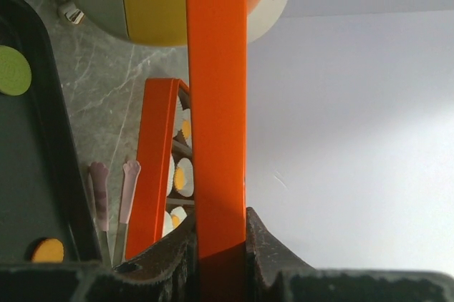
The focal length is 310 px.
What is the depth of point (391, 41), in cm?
81.7
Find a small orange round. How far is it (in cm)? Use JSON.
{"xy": [49, 250], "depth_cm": 34.5}
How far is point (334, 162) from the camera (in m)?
0.856
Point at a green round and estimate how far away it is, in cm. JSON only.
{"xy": [7, 71], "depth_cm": 28.3}
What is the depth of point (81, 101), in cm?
38.7
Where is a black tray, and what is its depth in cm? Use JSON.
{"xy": [11, 197], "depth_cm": 30.4}
